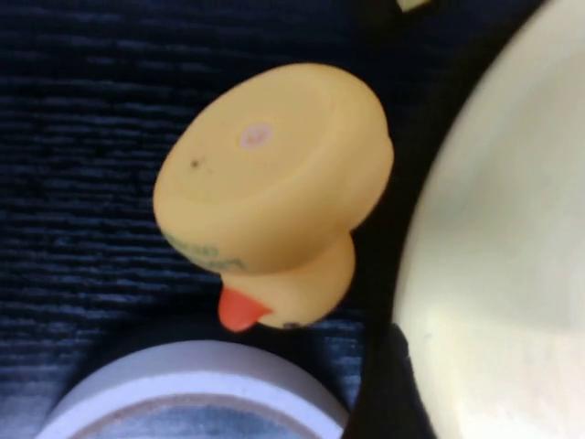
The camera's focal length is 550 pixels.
lens-to-pixel (485, 88) distance: 12.9 centimetres
pixel (83, 130) z distance from camera: 12.5 centimetres
pixel (16, 365) z-depth: 13.3 centimetres
pixel (378, 75) depth estimate: 12.7 centimetres
depth of pixel (410, 183): 13.2 centimetres
pixel (58, 248) depth (from camera): 12.9 centimetres
pixel (82, 314) observed depth: 13.2 centimetres
